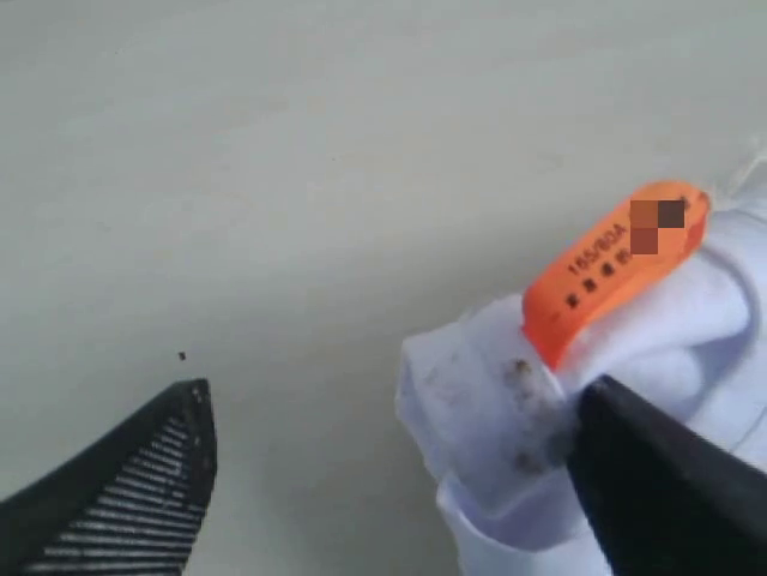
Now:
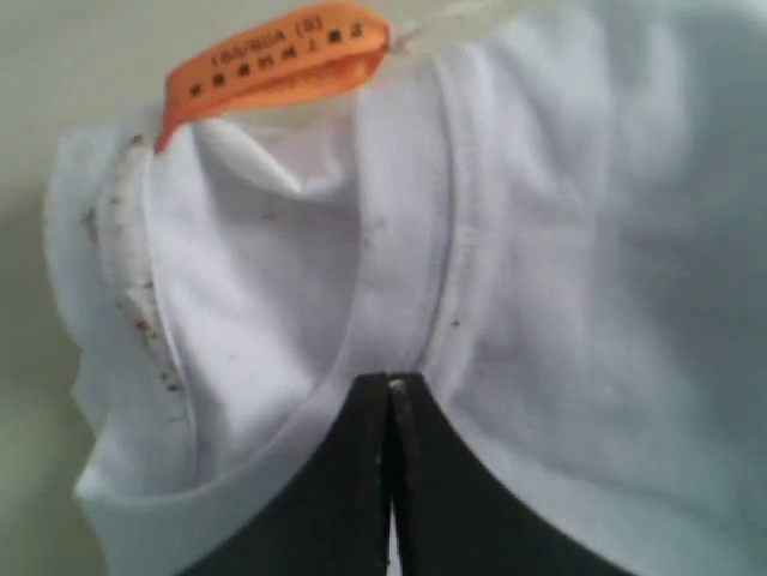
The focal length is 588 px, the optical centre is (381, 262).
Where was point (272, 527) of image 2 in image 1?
on the gripper
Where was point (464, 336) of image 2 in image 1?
out of view
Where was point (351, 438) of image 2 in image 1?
on the gripper
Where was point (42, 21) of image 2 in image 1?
[573, 41]
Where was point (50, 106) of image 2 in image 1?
[573, 103]
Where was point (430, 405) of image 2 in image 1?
on the gripper
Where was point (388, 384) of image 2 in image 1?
on the gripper
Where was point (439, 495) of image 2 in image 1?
on the gripper
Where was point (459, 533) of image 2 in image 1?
on the gripper
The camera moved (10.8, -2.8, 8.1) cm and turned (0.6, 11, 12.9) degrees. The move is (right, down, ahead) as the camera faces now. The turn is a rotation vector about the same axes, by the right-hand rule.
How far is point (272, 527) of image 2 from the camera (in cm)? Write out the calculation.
In image 1: it moves with the camera, so can't triangulate
Depth ≈ 6.8 cm
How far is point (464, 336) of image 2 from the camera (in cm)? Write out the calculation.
In image 1: out of view, so can't triangulate
Depth ≈ 14.3 cm
